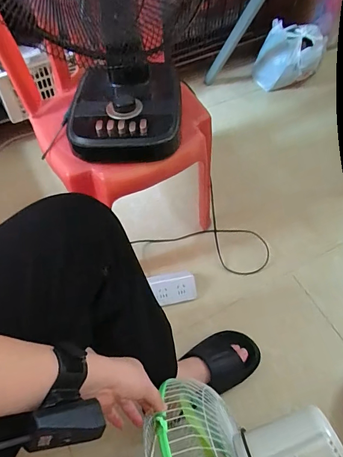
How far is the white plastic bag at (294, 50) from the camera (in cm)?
119.1
